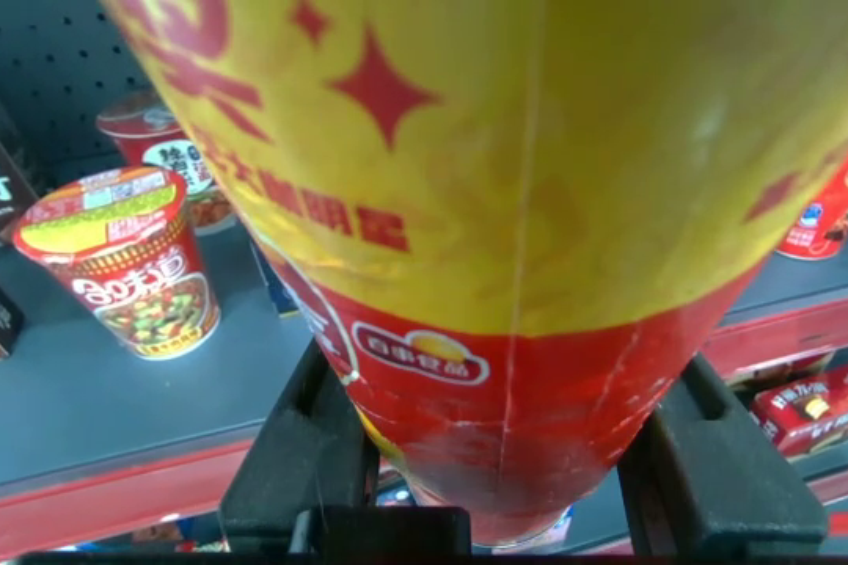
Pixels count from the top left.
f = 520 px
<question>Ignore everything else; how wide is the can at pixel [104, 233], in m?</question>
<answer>0.086 m.</answer>
